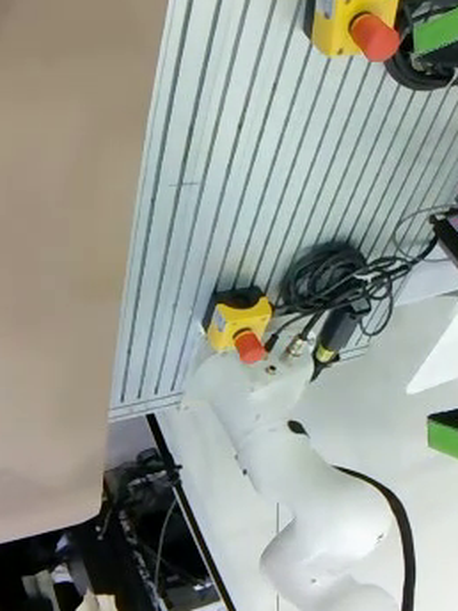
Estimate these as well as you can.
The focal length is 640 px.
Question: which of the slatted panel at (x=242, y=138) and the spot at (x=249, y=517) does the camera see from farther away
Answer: the spot at (x=249, y=517)

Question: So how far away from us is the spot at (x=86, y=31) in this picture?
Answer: ~40 cm

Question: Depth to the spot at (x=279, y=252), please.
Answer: ~93 cm

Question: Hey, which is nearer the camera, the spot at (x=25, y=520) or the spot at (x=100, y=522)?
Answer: the spot at (x=25, y=520)

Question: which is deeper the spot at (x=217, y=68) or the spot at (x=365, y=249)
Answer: the spot at (x=365, y=249)

